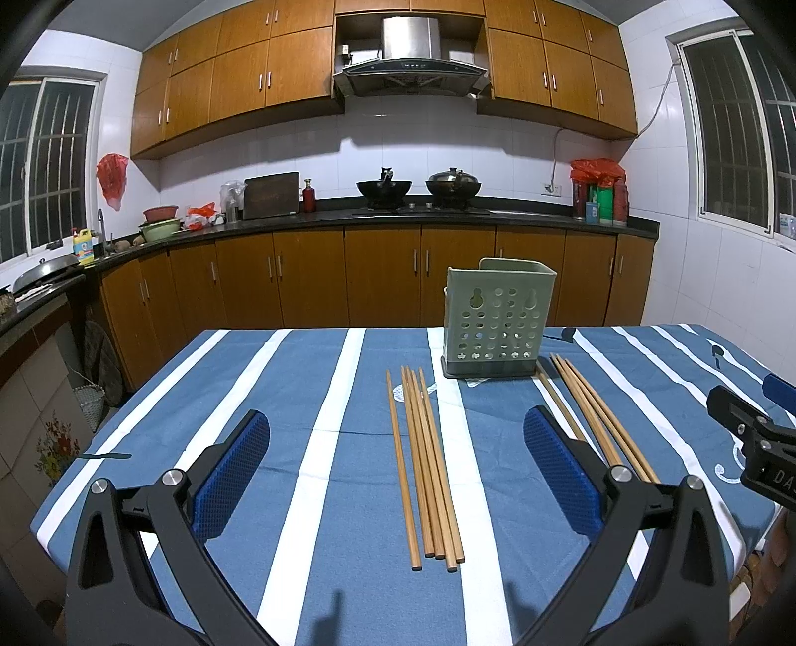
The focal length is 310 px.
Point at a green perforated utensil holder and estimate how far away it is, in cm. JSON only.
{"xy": [496, 303], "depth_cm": 34.6}
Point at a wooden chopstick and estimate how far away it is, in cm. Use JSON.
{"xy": [393, 416], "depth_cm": 31.9}
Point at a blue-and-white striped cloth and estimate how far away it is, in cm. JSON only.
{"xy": [313, 552], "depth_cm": 16.9}
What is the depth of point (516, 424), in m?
0.297
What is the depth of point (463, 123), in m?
1.703
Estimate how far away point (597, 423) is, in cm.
27.3
